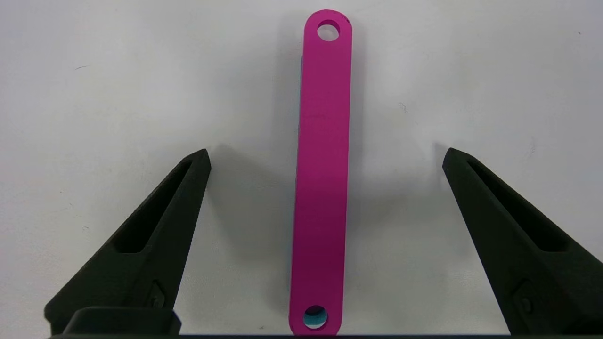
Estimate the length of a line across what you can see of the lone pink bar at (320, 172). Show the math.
Real span ≈ 2.0 cm
Endpoints: (296, 171), (347, 174)
Span in the image = √((347 - 296)² + (174 - 171)²) = 51 px
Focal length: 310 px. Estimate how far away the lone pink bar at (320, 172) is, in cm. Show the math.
Depth = focal length · real span / span in the image = 310 · 2.0 / 51 = 12.2 cm
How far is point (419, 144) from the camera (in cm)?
13.8
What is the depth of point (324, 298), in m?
0.114
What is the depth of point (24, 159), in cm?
13.0
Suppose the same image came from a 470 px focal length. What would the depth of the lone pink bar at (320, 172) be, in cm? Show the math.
Depth = focal length · real span / span in the image = 470 · 2.0 / 51 = 18.4 cm
